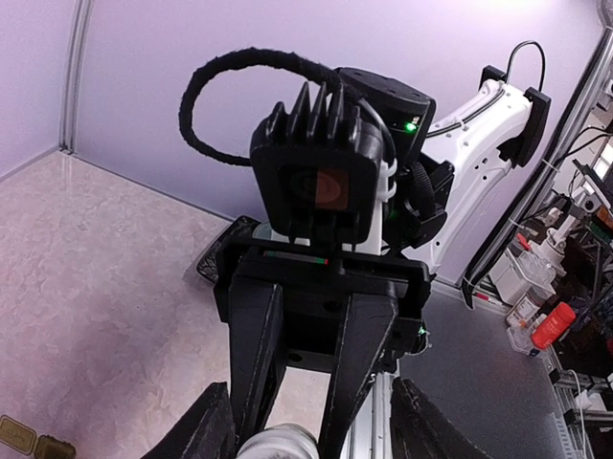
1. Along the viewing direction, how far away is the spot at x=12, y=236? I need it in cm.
39.0 centimetres
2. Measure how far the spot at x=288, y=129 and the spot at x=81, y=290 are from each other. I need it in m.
0.443 metres
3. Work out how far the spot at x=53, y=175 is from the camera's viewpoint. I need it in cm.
53.9 centimetres
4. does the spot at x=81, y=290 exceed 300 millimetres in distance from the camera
yes
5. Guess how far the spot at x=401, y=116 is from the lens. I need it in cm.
17.0 centimetres
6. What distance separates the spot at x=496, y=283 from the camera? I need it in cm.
79.6 centimetres
